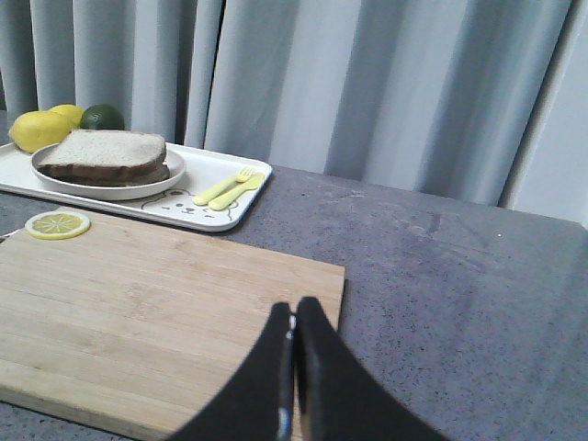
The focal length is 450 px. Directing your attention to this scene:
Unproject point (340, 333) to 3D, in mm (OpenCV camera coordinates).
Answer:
(44, 111, 405)

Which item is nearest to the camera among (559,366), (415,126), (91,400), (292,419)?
(292,419)

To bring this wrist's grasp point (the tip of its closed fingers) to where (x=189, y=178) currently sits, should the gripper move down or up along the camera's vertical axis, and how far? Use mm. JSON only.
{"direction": "up", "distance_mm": 79}

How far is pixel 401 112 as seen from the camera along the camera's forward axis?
0.76m

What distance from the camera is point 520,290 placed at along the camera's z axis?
523mm

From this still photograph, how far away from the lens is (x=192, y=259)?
1.481ft

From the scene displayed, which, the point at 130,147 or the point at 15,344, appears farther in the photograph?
the point at 130,147

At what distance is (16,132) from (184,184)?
24.9 cm

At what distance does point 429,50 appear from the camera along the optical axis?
0.71m

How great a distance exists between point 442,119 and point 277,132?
28.5cm

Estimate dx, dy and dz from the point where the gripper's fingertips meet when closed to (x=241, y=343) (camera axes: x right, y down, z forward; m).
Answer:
(-0.042, 0.072, 0.237)

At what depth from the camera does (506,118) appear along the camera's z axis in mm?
728

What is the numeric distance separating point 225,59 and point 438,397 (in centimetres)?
59.6

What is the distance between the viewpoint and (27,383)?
0.29 metres

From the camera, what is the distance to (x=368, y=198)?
0.72 metres

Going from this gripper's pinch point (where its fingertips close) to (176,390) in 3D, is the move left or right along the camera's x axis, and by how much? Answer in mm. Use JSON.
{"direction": "left", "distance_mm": 79}

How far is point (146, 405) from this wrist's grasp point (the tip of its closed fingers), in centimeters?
21.9

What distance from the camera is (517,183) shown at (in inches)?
29.73

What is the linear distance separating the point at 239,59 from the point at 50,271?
1.560ft

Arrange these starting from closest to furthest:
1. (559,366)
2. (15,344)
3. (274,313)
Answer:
(274,313) → (15,344) → (559,366)

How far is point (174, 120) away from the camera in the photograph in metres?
0.83

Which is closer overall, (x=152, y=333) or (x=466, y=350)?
(x=152, y=333)

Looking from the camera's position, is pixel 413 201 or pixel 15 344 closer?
pixel 15 344

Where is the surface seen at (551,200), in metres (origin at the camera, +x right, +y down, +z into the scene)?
(0.425, -0.015, 0.744)

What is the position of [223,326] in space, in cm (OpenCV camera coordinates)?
(-5.5, 9.4, 36.7)

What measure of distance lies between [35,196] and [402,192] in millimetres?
548

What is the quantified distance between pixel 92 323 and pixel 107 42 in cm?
61.4
